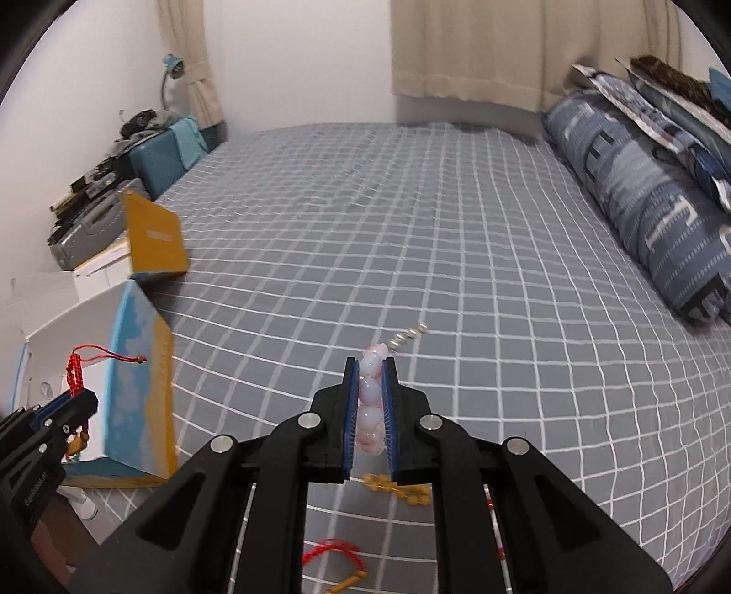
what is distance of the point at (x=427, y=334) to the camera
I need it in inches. The depth is 13.4 inches.
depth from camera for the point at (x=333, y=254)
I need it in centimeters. 47.4 centimeters from the camera.
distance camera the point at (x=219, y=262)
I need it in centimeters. About 48.2 centimeters from the camera.
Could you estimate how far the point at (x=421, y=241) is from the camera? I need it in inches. Estimated at 19.5 inches.
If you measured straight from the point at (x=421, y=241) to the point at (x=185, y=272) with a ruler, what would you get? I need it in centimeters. I get 46.1 centimeters.
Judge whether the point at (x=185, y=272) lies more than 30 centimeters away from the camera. yes
